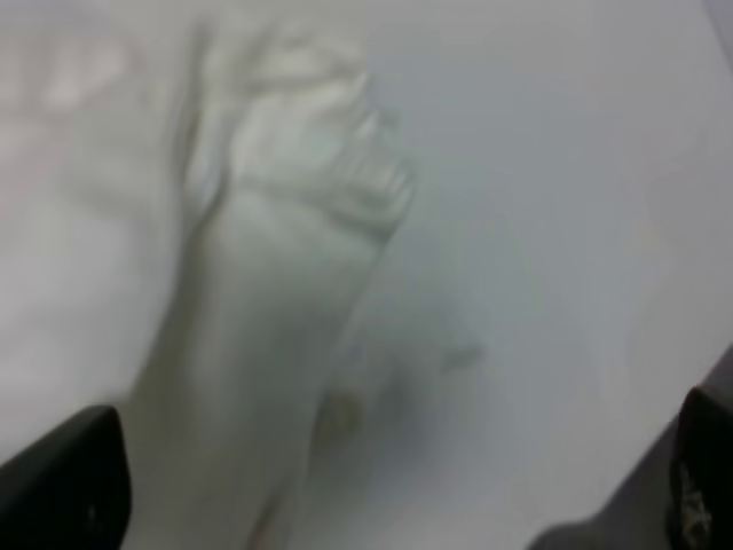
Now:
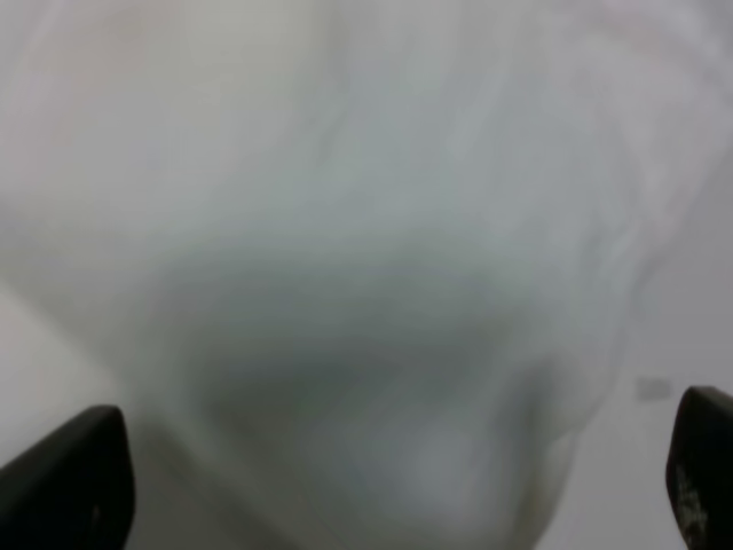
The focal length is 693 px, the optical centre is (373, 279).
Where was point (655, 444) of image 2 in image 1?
[479, 407]
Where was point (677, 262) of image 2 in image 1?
[486, 232]
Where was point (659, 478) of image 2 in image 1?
[487, 437]
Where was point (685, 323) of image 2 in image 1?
[501, 287]
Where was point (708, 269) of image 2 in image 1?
[522, 229]
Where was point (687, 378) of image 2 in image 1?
[509, 337]
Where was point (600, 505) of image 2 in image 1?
[424, 478]
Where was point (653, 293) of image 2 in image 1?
[461, 269]
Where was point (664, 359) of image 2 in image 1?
[481, 326]
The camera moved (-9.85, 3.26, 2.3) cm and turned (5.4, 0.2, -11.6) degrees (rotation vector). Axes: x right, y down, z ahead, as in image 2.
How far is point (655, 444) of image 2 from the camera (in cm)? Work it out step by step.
In image 1: (479, 407)
Lens distortion: small
With the camera's turn undone = (479, 407) rotated by (-5.4, -0.2, 11.6) degrees = (444, 495)
Parallax in x = 444 − 655 = -211 px
Pixels from centre = 444 − 373 = 71 px
Depth = (focal length × move right − pixels from centre × move ahead) / parallax = (693 × (-9.85) − 71 × 2.3) / (-211) = (-6826.05 − 163.3) / (-211) = -6989.35 / (-211) = 33.1 cm
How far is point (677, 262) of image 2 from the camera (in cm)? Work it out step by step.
In image 1: (486, 232)
Lens distortion: small
With the camera's turn undone = (486, 232) rotated by (-5.4, -0.2, 11.6) degrees = (484, 320)
Parallax in x = 484 − 677 = -193 px
Pixels from centre = 484 − 373 = 111 px
Depth = (focal length × move right − pixels from centre × move ahead) / parallax = (693 × (-9.85) − 111 × 2.3) / (-193) = (-6826.05 − 255.3) / (-193) = -7081.35 / (-193) = 36.7 cm
